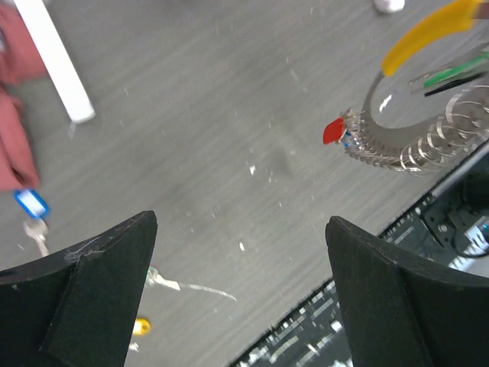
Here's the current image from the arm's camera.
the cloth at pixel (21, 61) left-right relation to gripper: left
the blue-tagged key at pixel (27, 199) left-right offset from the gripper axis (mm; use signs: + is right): -264
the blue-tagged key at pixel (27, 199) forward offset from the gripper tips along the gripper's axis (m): 0.133
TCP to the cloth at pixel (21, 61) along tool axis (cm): 25.5
